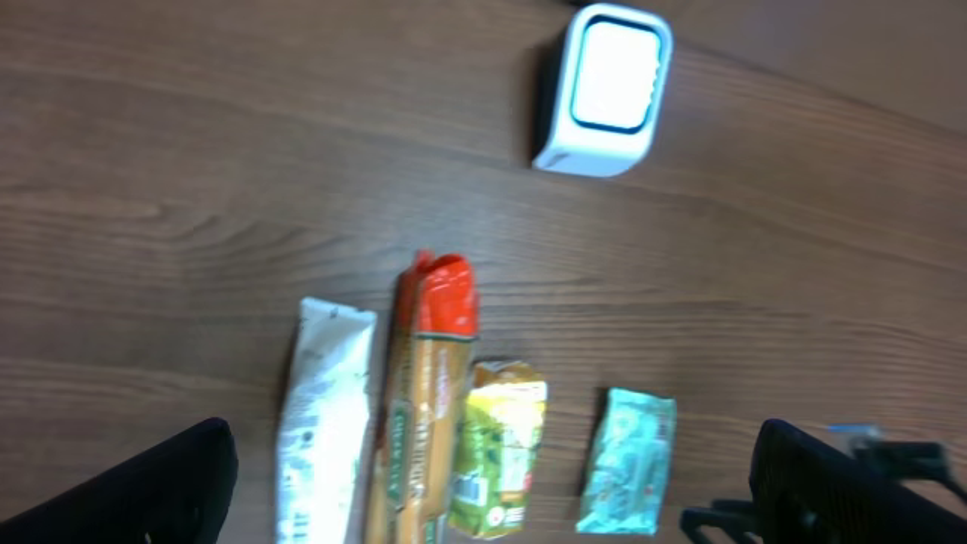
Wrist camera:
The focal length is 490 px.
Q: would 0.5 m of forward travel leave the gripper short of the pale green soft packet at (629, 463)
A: no
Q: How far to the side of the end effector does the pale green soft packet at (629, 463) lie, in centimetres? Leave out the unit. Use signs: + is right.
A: +13.0
